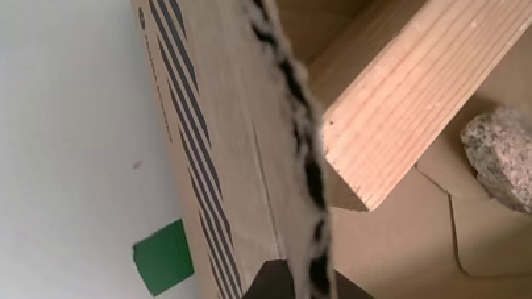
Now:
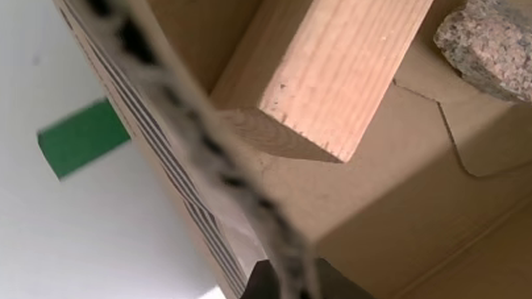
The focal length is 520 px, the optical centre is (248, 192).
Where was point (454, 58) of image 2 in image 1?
[475, 156]
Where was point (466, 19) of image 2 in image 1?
[494, 122]
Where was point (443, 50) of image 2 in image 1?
[466, 146]
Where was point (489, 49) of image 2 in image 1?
[509, 154]
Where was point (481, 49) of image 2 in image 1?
[502, 152]
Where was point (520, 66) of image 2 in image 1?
out of view
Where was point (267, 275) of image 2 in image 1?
on the gripper
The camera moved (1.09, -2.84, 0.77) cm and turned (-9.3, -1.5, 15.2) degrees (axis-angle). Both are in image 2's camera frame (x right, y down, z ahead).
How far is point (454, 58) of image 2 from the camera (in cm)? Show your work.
Same point in image 1: (475, 156)
Lens distortion: small
With the camera's turn undone = (475, 156) rotated by (9.3, 1.5, -15.2) degrees = (470, 6)
Shift in y = 6 - 58 = -52 px
Pixels from centre = 6 - 192 = -186 px
Depth = (focal length * move down - pixels from centre * move ahead) / shift = (520 * (-2.84) - (-186) * 0.77) / (-52) = (-1476.8 - (-143.22)) / (-52) = -1333.58 / (-52) = 25.6 cm
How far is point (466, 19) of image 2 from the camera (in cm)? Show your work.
Same point in image 1: (494, 122)
Lens distortion: small
With the camera's turn undone = (494, 122) rotated by (9.3, 1.5, -15.2) degrees = (483, -36)
Shift in y = -36 - 19 = -55 px
Pixels from centre = -36 - 192 = -228 px
Depth = (focal length * move down - pixels from centre * move ahead) / shift = (520 * (-2.84) - (-228) * 0.77) / (-55) = (-1476.8 - (-175.56)) / (-55) = -1301.24 / (-55) = 23.7 cm
